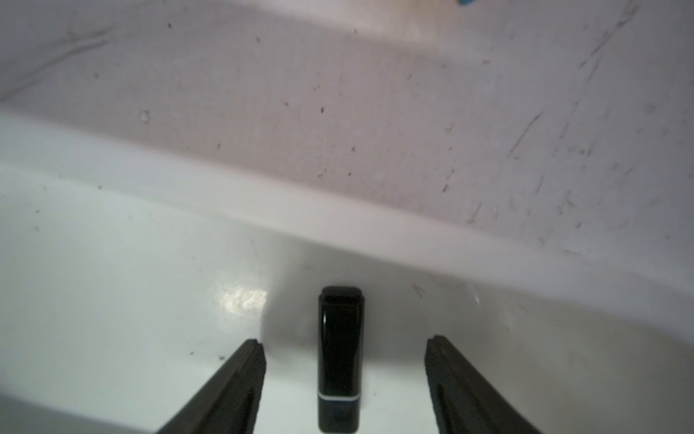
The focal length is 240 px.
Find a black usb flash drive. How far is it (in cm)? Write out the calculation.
Pixel: (339, 357)
Edges: (318, 359), (362, 360)
Span in pixels = √((362 - 318)² + (360 - 359)²) = 44 px
True span ≈ 1.7 cm
Distance = focal length × true span / span in pixels = 240 × 1.7 / 44 = 9.3 cm
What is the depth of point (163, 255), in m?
0.097
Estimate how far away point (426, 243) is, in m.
0.096
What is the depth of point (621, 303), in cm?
10.1
